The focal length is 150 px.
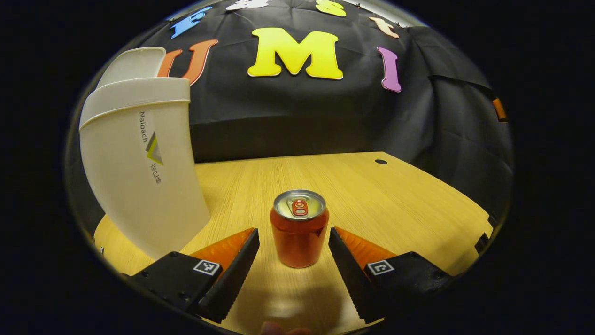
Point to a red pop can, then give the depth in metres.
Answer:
[299, 229], 0.122 metres

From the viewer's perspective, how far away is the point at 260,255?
6.96 inches

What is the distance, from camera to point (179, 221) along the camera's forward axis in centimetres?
16.6

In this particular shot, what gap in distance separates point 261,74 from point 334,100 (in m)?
0.28

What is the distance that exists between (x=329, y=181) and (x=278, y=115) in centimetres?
29.4

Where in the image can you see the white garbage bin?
(138, 157)

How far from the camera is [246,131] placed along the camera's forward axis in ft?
1.57

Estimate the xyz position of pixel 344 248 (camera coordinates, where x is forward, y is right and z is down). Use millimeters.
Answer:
(98, 37, 72)

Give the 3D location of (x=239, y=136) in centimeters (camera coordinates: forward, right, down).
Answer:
(48.3, -20.0, -12.5)

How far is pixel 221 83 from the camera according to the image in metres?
0.38

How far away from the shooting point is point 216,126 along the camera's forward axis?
435 millimetres

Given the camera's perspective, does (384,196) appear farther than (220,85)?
No

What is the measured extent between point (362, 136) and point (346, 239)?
57.7cm

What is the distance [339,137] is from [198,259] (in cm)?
59.8

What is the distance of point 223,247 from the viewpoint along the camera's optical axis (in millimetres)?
94

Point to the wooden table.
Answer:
(397, 195)

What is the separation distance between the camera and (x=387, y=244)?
0.18 meters

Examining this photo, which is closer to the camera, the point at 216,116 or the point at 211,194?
the point at 211,194

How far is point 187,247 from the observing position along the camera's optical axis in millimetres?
165
